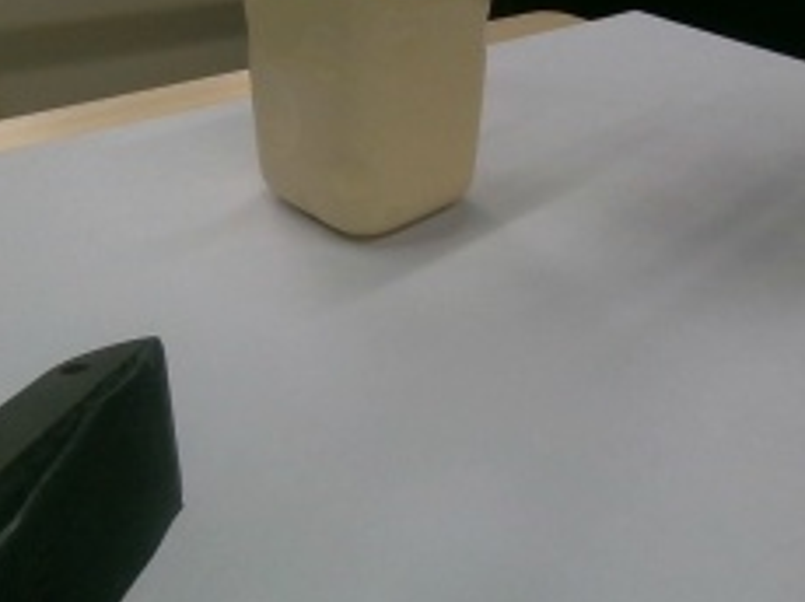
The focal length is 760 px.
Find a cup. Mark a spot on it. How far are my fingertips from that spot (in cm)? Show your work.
Where the fingertips would meet: at (525, 359), depth ≈ 11.2 cm
Cup: at (365, 43), depth ≈ 27.9 cm
Ahead = object depth − fingertip depth = 27.9 − 11.2 = 16.7 cm
Right of the fingertips ≈ -4.3 cm
Down from the fingertips ≈ -10.7 cm
Distance = √(ahead² + right² + down²) = √(16.7² + (-4.3)² + (-10.7)²) = 20.3 cm
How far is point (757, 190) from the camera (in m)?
0.41
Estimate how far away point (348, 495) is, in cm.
22.0
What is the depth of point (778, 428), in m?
0.26
